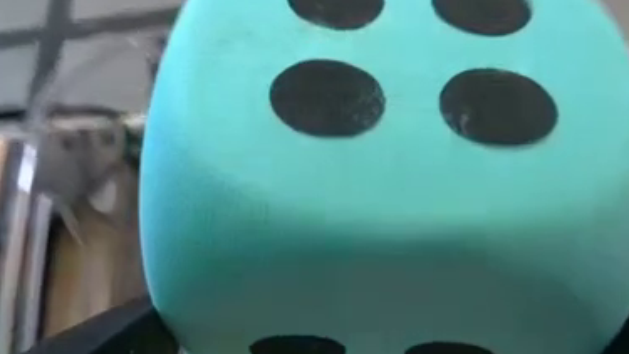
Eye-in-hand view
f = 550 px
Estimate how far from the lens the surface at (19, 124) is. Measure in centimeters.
28.5 cm
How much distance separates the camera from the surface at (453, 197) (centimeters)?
6.7 cm
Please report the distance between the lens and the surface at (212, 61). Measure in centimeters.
7.8 cm
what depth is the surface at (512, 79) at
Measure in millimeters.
75 mm
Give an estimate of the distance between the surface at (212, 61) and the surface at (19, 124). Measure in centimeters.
24.9 cm
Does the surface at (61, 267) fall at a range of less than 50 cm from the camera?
yes
